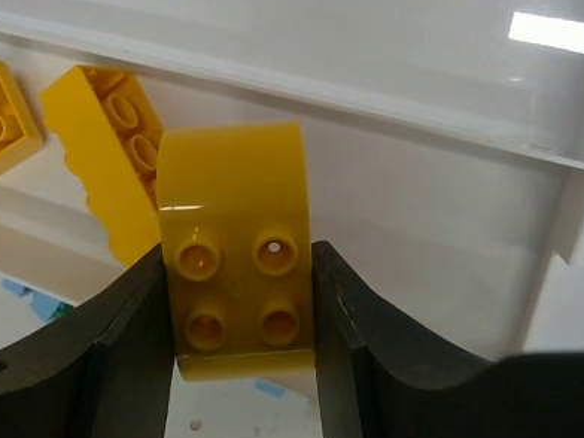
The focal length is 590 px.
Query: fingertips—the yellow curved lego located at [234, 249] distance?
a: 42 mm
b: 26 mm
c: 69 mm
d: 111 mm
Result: b
